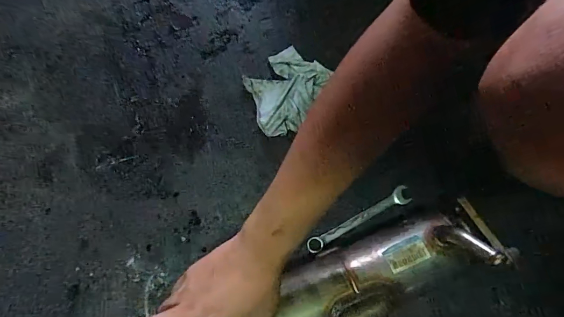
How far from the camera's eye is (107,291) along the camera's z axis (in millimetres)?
460

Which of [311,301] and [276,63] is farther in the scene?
[276,63]

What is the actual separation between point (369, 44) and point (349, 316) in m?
0.28

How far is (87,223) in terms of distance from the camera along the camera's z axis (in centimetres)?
48.9

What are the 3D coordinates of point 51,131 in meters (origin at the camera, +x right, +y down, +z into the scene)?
(-0.348, -0.040, 0.531)

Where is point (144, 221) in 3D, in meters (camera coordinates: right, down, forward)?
(-0.193, 0.088, 0.492)

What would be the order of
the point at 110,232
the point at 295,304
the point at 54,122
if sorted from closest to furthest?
the point at 295,304 < the point at 110,232 < the point at 54,122

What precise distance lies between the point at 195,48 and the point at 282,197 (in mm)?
358

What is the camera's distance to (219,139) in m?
0.54

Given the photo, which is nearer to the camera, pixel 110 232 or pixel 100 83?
pixel 110 232

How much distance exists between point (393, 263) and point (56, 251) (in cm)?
43.7

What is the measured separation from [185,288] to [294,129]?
276 millimetres

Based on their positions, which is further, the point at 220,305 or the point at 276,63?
the point at 276,63

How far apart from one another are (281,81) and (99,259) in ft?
1.20

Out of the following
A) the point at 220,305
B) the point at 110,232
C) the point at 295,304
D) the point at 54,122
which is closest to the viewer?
the point at 220,305

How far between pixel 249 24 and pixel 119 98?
0.25m

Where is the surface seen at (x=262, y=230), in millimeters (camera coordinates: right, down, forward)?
(-19, 69, 335)

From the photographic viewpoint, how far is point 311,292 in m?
0.39

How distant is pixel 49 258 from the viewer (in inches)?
18.47

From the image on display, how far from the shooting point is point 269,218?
32.9 centimetres

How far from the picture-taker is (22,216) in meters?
0.49

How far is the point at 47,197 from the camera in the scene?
0.50 m

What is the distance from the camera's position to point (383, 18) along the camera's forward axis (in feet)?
0.94
